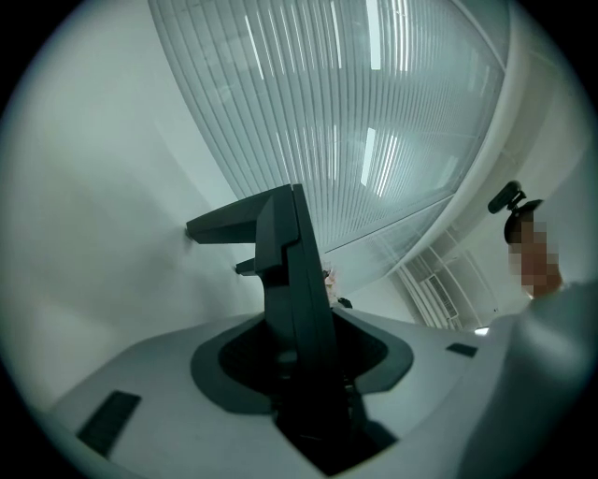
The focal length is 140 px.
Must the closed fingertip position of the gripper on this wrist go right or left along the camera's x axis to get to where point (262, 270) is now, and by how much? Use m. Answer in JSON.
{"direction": "left", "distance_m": 0.034}

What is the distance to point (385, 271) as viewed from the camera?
2.308 meters

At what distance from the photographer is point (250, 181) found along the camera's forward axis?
335 mm

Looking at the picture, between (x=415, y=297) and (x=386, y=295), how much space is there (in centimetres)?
58.0

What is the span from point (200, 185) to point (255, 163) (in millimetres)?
175

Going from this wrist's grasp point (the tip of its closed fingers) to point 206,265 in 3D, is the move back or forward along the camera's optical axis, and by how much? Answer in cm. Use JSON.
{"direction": "forward", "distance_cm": 2.2}

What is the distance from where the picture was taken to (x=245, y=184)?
33.7 cm

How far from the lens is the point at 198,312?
95mm

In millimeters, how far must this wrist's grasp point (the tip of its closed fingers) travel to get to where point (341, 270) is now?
1141

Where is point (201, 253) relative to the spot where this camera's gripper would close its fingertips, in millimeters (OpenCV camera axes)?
(-112, -39, 21)

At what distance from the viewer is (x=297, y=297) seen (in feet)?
0.274

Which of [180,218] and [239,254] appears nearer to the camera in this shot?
[180,218]

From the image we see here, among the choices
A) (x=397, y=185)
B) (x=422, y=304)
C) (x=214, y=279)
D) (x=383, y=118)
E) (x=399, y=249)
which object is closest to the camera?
(x=214, y=279)

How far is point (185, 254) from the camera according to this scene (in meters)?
0.106

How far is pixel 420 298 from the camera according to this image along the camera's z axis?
78.28 inches

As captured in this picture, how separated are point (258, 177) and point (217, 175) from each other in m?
0.114

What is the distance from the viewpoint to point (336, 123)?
0.282 metres

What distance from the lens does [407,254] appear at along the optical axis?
176.6 centimetres

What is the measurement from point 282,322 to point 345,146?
42.5cm

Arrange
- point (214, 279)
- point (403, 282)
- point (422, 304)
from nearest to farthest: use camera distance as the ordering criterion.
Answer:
point (214, 279), point (422, 304), point (403, 282)

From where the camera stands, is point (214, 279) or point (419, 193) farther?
point (419, 193)

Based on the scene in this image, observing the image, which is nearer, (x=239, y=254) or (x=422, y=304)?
(x=239, y=254)

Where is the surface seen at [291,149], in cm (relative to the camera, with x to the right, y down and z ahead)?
(-1.9, -21.8, 30.6)

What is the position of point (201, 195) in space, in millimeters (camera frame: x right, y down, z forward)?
(-134, -61, 165)

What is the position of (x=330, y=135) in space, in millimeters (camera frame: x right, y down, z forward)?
(77, -262, 303)

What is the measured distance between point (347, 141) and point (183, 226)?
412 millimetres

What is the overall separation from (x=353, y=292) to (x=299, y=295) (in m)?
2.910
